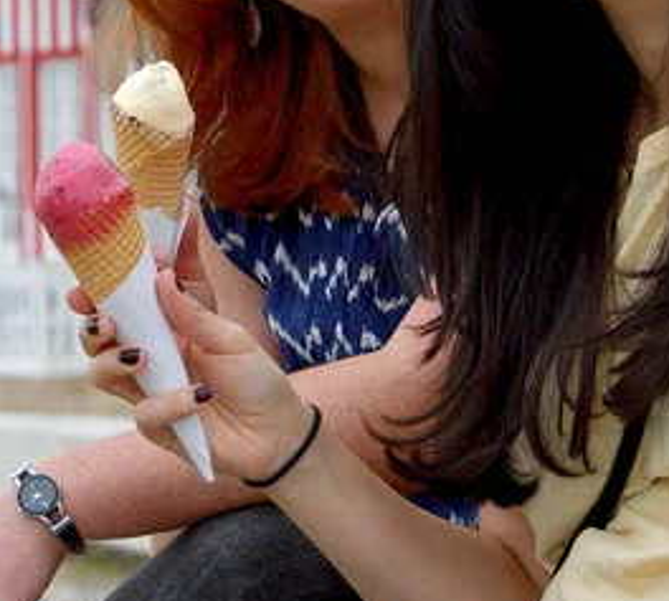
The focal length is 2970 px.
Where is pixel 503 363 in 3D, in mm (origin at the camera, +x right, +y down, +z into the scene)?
(148, 55, 2618)

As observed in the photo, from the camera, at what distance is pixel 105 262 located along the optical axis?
240 centimetres

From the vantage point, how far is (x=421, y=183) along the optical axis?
2729mm

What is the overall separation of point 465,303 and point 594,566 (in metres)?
0.31

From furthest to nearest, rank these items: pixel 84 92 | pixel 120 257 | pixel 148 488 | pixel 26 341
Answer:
pixel 84 92
pixel 26 341
pixel 148 488
pixel 120 257

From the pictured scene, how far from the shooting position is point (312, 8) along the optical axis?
323cm

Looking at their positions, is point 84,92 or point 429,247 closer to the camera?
point 429,247

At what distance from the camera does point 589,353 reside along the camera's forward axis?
2491mm

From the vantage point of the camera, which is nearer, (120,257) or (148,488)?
(120,257)

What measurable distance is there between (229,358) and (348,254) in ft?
2.20

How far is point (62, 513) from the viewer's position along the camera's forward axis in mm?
2963

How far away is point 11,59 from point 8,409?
30.5ft

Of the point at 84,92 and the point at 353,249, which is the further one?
the point at 84,92

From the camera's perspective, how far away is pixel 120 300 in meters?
2.43

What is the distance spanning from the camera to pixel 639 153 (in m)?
2.54

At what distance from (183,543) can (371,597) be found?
302mm

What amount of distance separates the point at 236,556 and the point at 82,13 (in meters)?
23.3

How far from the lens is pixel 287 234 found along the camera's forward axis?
3260 millimetres

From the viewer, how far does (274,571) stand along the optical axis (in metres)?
2.85

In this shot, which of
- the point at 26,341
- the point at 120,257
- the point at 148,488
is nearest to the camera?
the point at 120,257

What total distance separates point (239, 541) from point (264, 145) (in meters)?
0.51

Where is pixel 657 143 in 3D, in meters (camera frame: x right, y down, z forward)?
(0.27, -0.13, 2.51)

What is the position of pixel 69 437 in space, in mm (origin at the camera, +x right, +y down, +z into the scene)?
(-1044, 540, 11718)
